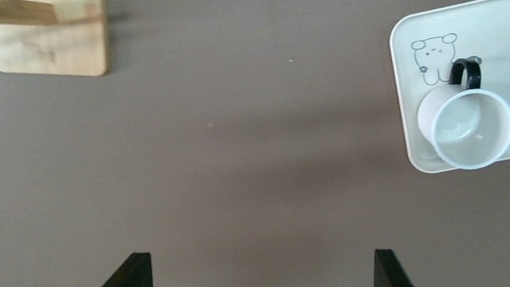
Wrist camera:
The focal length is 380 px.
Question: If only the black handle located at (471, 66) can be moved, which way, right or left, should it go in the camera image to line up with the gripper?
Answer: left

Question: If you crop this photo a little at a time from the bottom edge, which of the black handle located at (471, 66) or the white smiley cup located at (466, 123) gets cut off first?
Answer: the white smiley cup

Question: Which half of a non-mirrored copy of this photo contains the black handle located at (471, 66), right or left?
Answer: right

